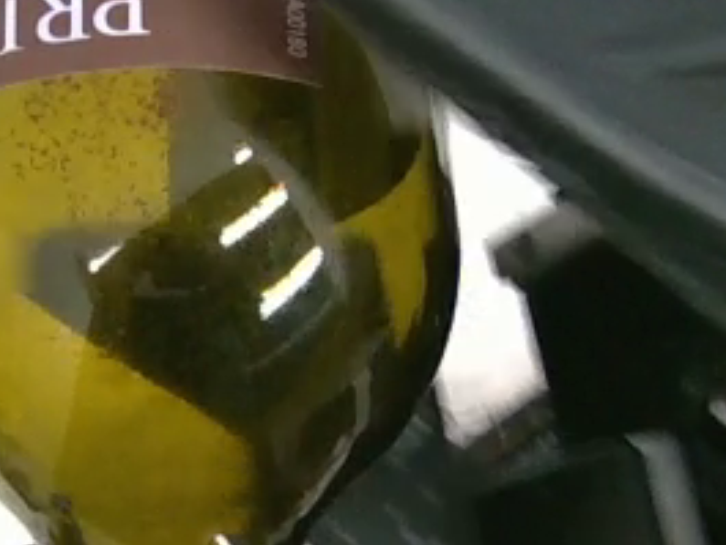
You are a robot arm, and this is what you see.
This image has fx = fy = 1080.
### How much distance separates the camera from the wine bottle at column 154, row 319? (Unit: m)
0.103 m

